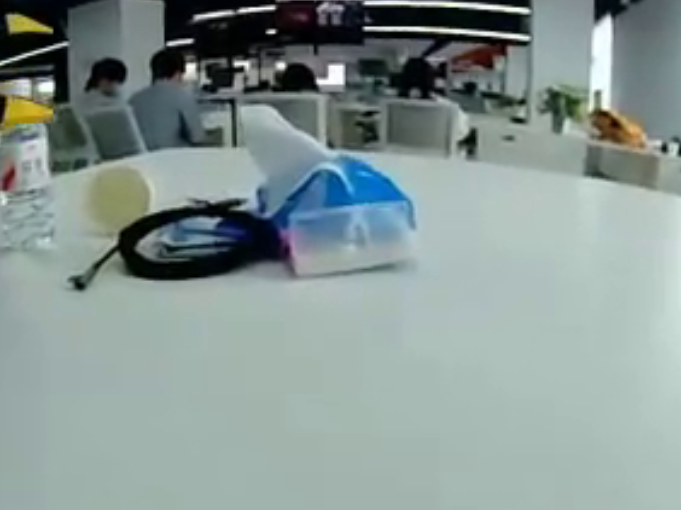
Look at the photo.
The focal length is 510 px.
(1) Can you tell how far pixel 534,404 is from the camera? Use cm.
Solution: Estimated at 23.0 cm.
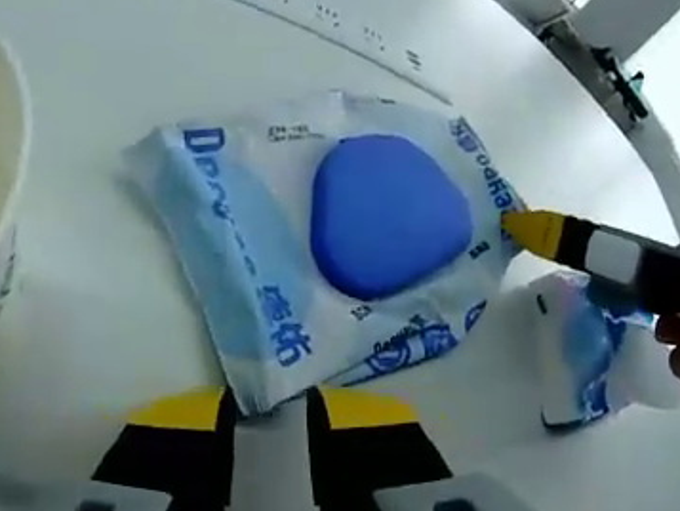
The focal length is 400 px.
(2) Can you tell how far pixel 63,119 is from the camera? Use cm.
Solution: Estimated at 16.5 cm.
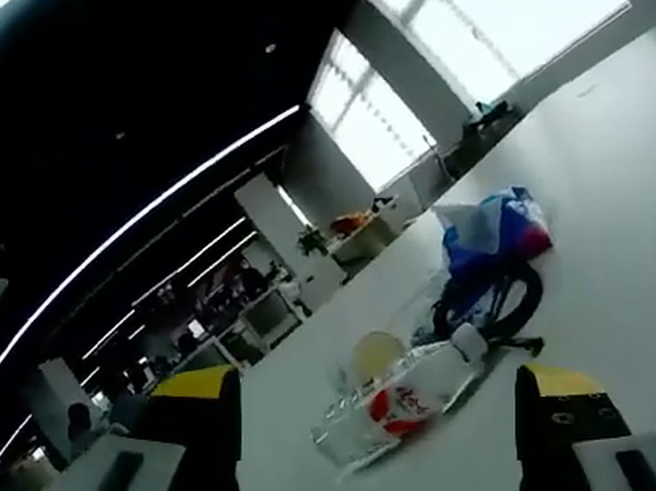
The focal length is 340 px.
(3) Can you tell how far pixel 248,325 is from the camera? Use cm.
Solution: Estimated at 304.9 cm.
